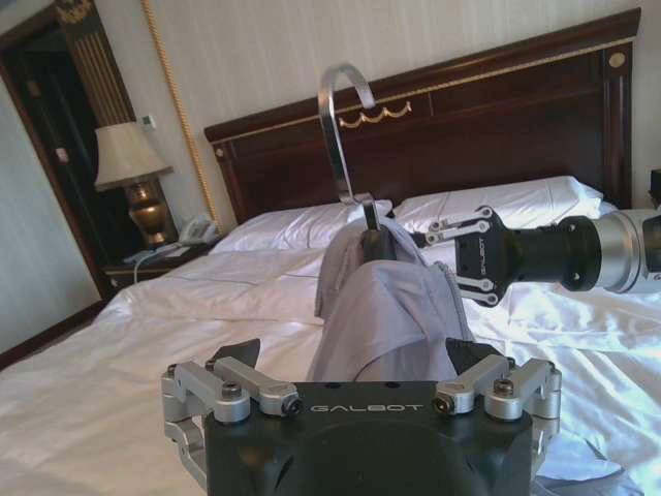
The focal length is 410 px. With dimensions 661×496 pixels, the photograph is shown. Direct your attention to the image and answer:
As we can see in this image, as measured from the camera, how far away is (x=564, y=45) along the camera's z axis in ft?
4.79

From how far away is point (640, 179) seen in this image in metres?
1.53

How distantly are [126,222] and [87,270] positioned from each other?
528mm

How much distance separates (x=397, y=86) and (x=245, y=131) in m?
0.85

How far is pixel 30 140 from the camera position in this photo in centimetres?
309.7

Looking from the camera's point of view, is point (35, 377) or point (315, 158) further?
point (315, 158)

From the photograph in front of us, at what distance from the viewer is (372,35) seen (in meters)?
1.78

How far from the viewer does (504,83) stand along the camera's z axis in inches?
62.50

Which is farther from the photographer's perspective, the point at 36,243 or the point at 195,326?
the point at 36,243

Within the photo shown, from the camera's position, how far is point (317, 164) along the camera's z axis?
6.842 feet

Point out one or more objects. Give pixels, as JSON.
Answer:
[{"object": "clothes hanger", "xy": [337, 162]}]

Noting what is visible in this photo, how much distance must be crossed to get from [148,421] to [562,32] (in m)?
1.77

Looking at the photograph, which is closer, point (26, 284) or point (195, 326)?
point (195, 326)

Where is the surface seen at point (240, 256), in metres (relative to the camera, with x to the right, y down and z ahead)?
(-0.381, 0.015, 1.681)

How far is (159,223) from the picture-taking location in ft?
8.19

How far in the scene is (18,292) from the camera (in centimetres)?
299.6

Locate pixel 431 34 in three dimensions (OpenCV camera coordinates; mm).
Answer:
(410, -910, 1683)

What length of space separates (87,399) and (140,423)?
0.24m
